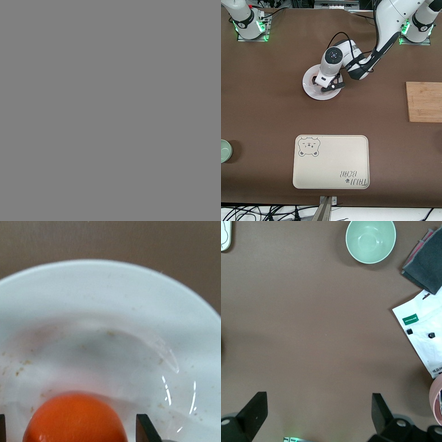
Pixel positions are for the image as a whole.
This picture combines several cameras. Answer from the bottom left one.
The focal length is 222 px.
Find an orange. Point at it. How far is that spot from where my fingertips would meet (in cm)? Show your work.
Where the fingertips would meet: at (71, 419), depth: about 16.4 cm
Orange: at (75, 431), depth: about 13.0 cm
Ahead = object depth - fingertip depth = 13.0 - 16.4 = -3.4 cm
Right of the fingertips: about 0.4 cm
Down from the fingertips: about -0.5 cm
Distance = sqrt(ahead^2 + right^2 + down^2) = sqrt((-3.4)^2 + 0.4^2 + (-0.5)^2) = 3.5 cm
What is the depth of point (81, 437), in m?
0.129
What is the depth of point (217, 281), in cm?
16.0
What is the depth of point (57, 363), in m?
0.162
